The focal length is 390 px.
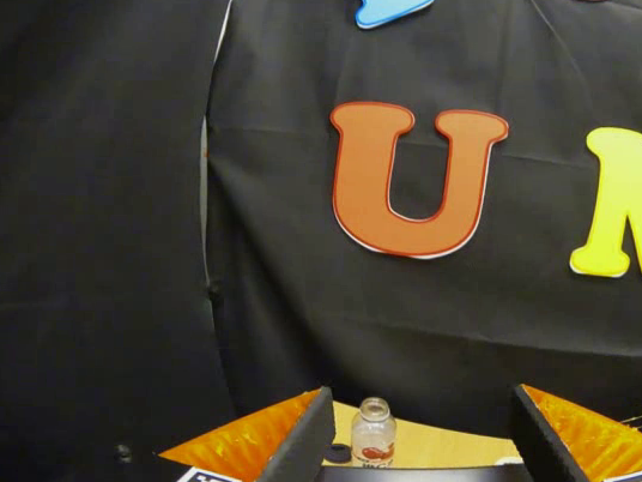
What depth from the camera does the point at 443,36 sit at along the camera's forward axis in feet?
1.849

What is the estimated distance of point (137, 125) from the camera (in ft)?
2.075

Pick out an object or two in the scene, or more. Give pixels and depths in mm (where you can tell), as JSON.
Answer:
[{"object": "pale wooden desk", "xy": [440, 446], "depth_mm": 535}, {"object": "small clear glass bottle", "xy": [373, 432]}]

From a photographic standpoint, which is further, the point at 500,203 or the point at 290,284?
the point at 290,284

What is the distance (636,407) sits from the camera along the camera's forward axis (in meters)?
0.494

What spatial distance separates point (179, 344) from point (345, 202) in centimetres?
50.6

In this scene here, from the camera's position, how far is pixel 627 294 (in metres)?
0.490

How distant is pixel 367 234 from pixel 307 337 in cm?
28.2

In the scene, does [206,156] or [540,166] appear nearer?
[540,166]

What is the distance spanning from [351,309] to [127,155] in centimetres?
53.5

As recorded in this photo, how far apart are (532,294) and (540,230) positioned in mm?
126

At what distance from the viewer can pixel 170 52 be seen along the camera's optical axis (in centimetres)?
62.9

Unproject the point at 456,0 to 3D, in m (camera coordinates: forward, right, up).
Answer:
(0.537, 0.209, 0.500)

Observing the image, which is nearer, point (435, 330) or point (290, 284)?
point (435, 330)

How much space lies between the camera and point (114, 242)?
0.652 metres

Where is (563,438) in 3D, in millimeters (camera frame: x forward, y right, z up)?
(86, 68, -72)

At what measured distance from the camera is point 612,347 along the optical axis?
50.8cm

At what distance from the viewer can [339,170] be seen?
681mm
